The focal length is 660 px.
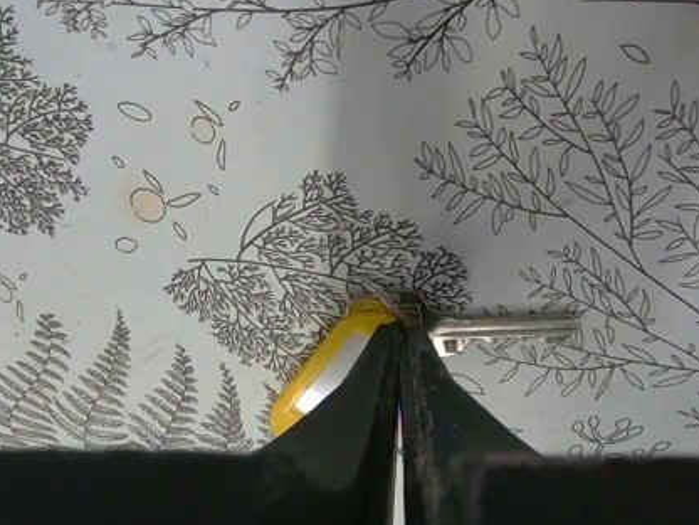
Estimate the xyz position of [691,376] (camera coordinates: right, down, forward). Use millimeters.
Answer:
(77, 26, 142)

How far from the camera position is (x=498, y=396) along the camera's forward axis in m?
0.158

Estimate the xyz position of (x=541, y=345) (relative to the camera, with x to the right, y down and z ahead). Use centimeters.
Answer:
(4.4, 1.9, 14.9)

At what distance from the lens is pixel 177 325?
0.175 m

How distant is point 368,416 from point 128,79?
97mm

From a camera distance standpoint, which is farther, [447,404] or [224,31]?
[224,31]

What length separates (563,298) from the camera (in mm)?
142

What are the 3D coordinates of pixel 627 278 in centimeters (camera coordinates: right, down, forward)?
(5.9, 0.3, 13.6)

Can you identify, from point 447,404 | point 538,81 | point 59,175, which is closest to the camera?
point 447,404

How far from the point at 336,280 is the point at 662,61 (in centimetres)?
8.3

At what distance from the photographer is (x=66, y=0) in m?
0.143

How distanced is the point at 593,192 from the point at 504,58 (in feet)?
0.107

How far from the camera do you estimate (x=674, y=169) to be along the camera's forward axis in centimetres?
12.3

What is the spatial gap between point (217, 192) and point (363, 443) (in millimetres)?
87

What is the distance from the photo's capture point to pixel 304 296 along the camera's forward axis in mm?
160

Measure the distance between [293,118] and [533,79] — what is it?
50mm

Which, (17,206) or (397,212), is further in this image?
(17,206)

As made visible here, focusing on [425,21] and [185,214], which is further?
[185,214]

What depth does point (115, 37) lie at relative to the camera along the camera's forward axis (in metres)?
0.144

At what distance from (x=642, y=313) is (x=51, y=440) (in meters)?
0.176

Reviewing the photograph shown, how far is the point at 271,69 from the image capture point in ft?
0.450

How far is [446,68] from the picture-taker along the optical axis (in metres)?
0.127

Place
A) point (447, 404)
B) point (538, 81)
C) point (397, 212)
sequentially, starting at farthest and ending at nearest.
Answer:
point (397, 212)
point (538, 81)
point (447, 404)
